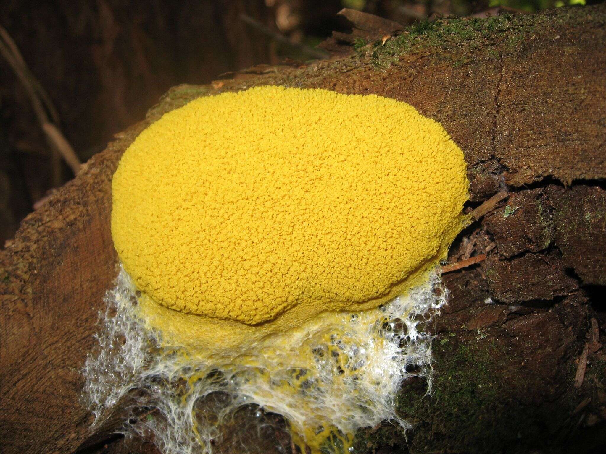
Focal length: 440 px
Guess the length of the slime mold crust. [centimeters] 7.0
